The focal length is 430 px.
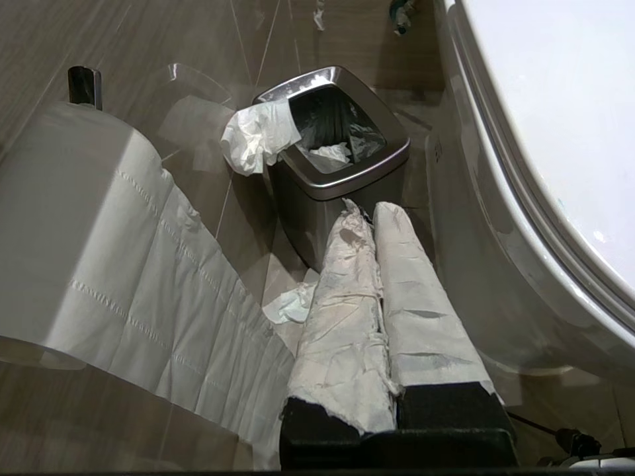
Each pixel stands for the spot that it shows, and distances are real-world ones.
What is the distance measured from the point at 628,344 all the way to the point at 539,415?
402mm

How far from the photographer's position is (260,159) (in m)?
0.592

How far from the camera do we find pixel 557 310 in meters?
0.370

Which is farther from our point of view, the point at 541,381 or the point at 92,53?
the point at 541,381

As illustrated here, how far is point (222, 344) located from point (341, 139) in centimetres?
52.1

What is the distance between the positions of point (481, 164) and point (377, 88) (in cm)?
72.3

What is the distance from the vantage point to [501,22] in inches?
18.10

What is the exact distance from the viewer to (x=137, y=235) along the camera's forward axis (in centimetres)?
19.7

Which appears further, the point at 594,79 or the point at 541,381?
the point at 541,381

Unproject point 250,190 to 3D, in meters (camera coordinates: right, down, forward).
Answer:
(-0.108, -0.077, 0.699)

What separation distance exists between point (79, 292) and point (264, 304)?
641mm

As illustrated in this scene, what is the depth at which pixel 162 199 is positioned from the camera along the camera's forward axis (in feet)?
0.716

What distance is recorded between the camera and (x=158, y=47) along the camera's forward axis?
15.04 inches

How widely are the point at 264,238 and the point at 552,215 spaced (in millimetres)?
536

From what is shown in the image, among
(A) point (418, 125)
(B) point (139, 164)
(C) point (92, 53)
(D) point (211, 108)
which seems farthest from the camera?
(A) point (418, 125)

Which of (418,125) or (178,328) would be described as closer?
(178,328)

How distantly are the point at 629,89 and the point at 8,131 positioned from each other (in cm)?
49.7

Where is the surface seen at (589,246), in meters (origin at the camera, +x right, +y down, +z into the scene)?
(0.210, 0.007, 0.325)

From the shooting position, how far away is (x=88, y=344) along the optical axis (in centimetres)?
16.8

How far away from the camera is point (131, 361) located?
19.8 centimetres

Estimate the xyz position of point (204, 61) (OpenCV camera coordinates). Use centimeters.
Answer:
(-12.7, -19.8, 48.9)

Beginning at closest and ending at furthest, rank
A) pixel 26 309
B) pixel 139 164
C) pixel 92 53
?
pixel 26 309 < pixel 139 164 < pixel 92 53

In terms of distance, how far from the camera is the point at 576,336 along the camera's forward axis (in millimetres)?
365
